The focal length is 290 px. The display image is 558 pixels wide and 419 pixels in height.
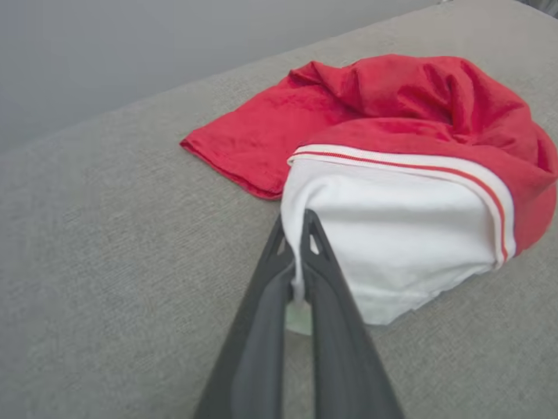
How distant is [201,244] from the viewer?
0.195 metres

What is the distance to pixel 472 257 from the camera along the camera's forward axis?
0.454 feet

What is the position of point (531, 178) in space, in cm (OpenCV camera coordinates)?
(12.8, -1.5, 13.7)

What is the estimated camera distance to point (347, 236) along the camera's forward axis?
0.391 feet

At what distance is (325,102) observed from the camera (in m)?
0.257

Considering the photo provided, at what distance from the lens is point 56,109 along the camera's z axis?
1.491 feet

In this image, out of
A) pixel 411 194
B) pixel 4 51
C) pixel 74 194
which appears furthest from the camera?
pixel 4 51

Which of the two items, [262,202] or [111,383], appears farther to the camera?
[262,202]

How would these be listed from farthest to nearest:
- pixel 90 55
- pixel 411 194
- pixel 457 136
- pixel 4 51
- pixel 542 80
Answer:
pixel 90 55, pixel 4 51, pixel 542 80, pixel 457 136, pixel 411 194

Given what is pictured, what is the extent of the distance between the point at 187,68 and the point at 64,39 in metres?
0.186

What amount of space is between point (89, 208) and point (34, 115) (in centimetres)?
37.5

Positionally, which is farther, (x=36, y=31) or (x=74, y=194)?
(x=36, y=31)

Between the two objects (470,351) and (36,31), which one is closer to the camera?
(470,351)

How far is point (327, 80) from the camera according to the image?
0.247m

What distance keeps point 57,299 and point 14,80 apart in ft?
1.336

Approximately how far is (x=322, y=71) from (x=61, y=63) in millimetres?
405

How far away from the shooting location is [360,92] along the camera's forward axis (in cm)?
22.4

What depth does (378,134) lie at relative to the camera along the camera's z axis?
0.168 meters

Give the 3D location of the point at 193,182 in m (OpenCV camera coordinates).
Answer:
(-0.067, -0.021, 0.223)

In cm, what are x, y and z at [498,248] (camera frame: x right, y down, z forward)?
(11.2, 2.0, 14.1)

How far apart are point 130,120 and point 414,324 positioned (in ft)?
0.953

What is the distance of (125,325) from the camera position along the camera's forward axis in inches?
6.63

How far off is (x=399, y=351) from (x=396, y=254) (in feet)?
0.261
